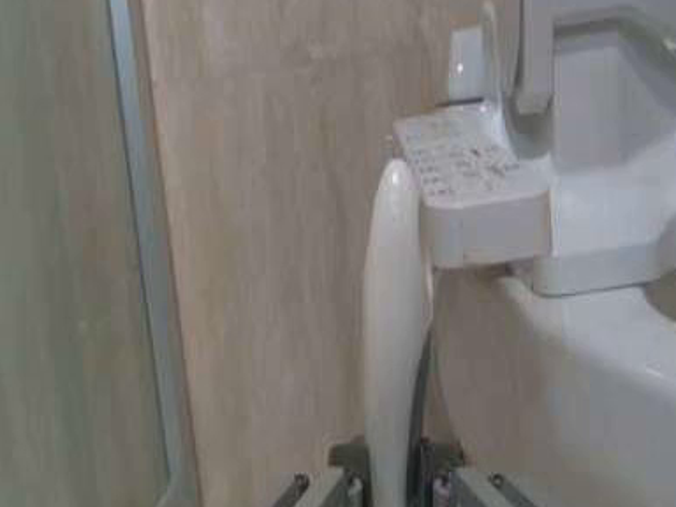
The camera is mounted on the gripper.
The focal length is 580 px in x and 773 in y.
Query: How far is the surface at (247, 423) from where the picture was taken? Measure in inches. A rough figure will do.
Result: approximately 30 inches
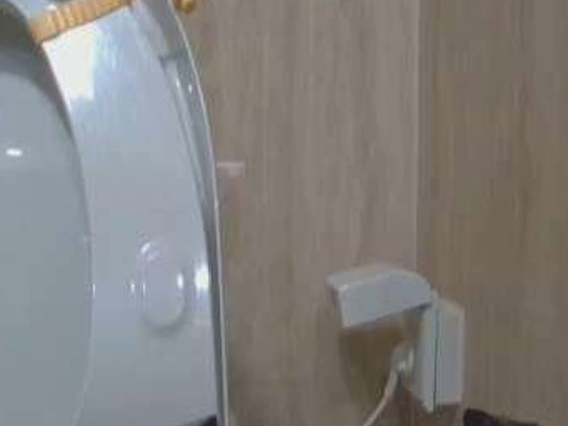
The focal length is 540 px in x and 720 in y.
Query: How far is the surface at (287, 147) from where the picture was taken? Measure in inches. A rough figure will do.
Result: approximately 29 inches
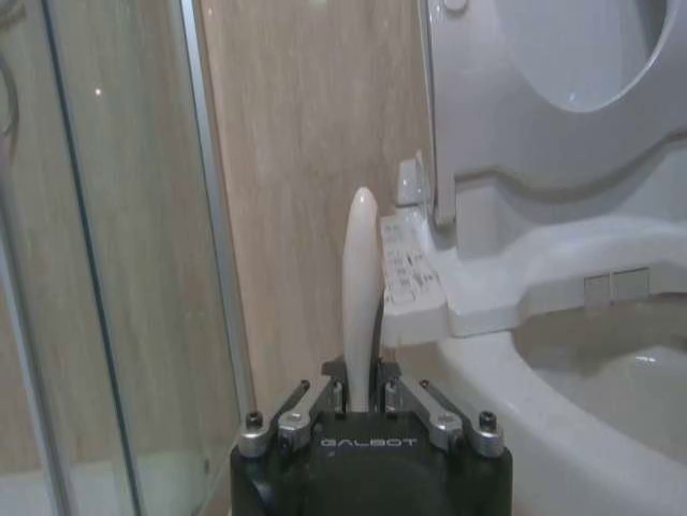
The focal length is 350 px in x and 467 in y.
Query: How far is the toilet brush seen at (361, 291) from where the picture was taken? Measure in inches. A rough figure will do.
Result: approximately 7 inches
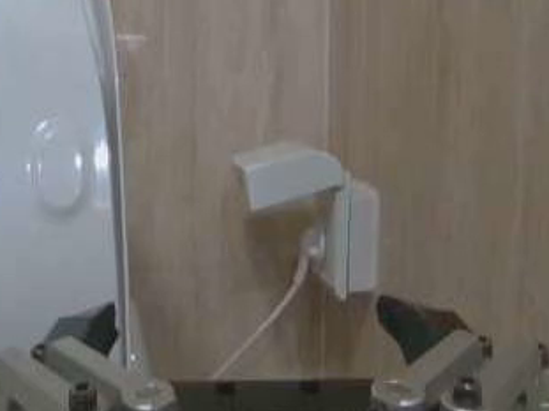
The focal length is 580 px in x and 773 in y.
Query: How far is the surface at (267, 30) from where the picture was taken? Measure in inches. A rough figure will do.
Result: approximately 29 inches
